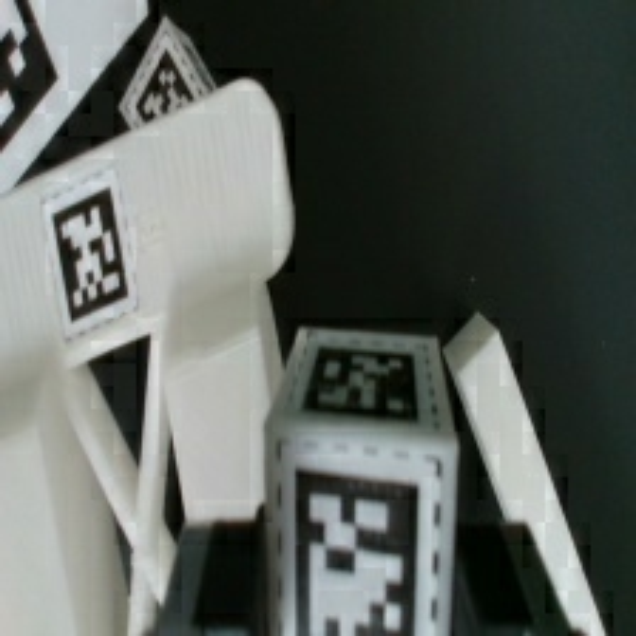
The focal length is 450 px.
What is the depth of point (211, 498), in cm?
13.5
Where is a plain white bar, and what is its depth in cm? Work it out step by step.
Location: (478, 362)
Opposite edges: (495, 491), (545, 473)
Size in the image = √((545 - 495)² + (491 - 473)²) = 53 px
Physical size ≈ 2.3 cm
Depth = focal length · physical size / size in the image = 450 · 2.3 / 53 = 19.5 cm
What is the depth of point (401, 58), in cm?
21.6
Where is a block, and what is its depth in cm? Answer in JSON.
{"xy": [367, 543], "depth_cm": 7.3}
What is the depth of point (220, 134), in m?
0.14
